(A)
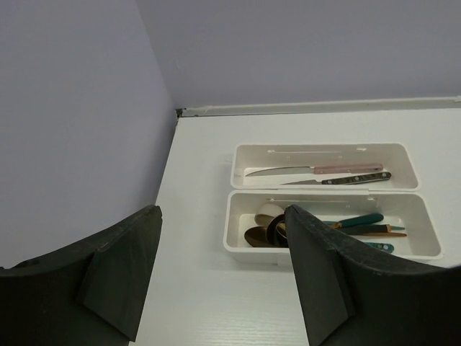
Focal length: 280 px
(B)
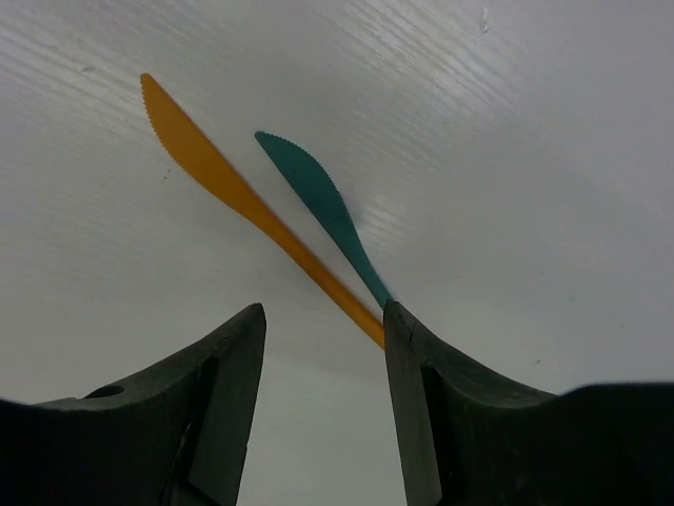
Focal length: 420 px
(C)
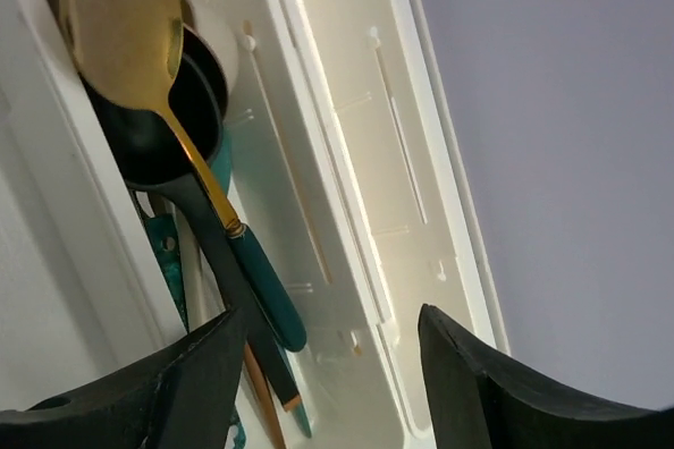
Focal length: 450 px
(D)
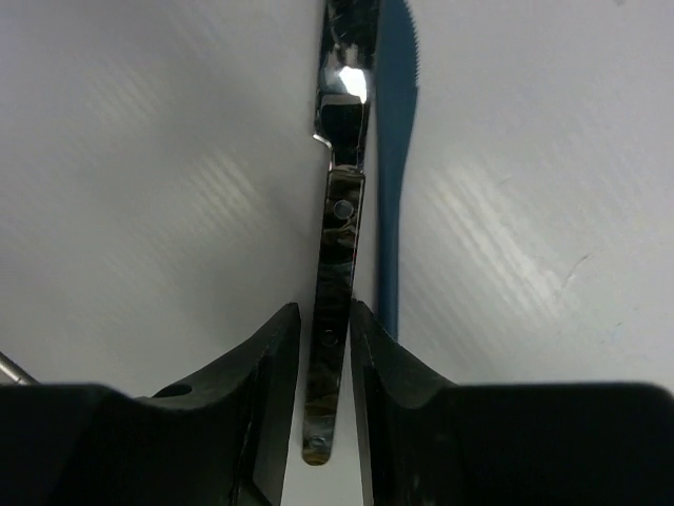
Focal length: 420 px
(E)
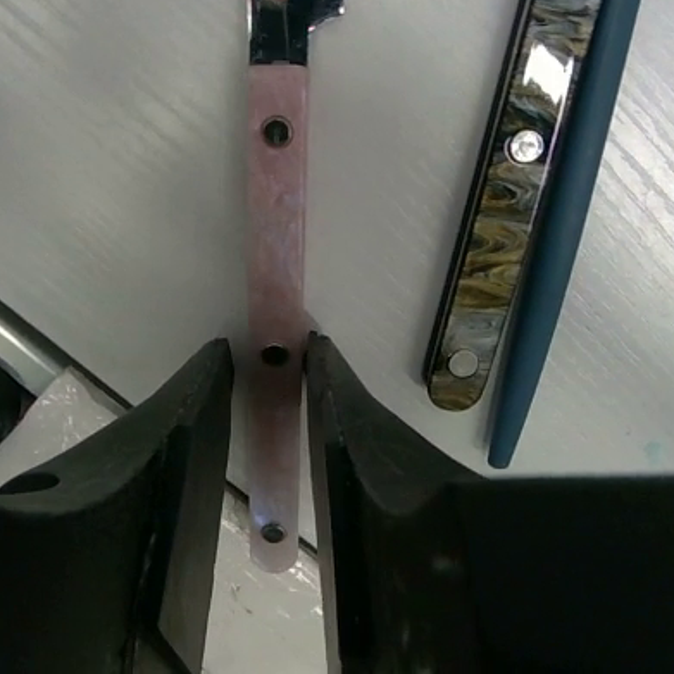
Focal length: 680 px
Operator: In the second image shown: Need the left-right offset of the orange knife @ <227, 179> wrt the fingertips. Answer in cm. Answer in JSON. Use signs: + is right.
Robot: {"right_cm": -3.7}
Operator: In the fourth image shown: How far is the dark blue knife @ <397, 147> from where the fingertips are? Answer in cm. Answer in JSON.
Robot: {"result_cm": 6.1}
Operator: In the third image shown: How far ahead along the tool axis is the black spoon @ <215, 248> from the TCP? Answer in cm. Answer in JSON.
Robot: {"result_cm": 3.3}
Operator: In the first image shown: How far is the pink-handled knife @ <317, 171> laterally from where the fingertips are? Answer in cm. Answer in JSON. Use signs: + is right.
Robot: {"right_cm": 15.4}
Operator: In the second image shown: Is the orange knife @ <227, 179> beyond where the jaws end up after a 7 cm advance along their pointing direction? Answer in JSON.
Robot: {"result": false}
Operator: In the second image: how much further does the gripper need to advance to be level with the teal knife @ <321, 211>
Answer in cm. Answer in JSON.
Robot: {"result_cm": 4.1}
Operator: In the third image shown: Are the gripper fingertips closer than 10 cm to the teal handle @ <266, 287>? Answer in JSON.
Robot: {"result": true}
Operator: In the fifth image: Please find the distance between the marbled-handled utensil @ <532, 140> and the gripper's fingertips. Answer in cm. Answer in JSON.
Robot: {"result_cm": 6.9}
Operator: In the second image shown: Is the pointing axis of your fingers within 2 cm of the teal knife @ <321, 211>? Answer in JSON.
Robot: {"result": true}
